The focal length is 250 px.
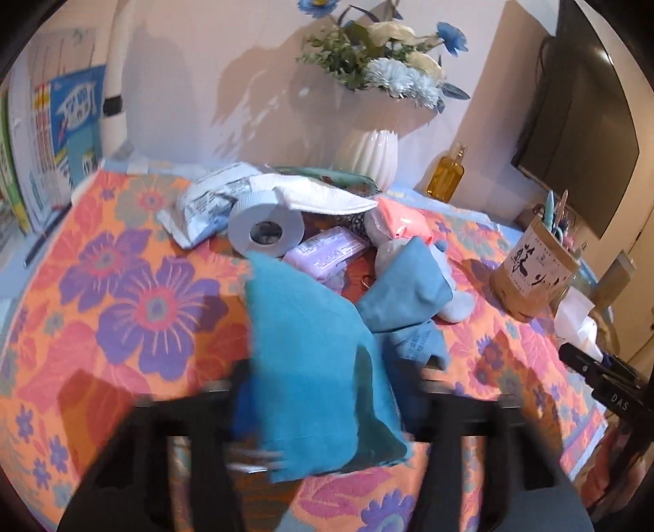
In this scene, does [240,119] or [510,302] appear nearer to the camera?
[510,302]

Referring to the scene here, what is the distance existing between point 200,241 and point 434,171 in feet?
1.55

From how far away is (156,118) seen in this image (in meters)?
0.29

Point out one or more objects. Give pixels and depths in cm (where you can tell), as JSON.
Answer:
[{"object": "teal cloth pouch", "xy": [311, 368]}, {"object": "yellow bottle", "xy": [448, 174], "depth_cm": 44.5}]

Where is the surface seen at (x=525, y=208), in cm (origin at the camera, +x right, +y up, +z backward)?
(61.7, 19.9, -57.0)

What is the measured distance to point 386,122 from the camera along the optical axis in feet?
0.93

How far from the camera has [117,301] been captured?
0.518ft

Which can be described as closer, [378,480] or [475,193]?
[378,480]

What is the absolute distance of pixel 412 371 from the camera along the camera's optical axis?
8.8 centimetres

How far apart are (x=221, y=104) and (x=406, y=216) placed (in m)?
0.34

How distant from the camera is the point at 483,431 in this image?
5.8 centimetres

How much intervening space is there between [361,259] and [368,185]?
84mm

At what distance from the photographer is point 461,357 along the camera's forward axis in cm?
20.6

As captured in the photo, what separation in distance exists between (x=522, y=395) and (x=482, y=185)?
50.5 cm

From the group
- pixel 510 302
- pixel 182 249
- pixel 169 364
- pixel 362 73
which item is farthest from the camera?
pixel 510 302

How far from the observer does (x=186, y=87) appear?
0.27m

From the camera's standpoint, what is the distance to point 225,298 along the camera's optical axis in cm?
19.4

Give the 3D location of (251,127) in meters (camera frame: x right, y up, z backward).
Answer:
(-0.120, 0.242, -0.355)
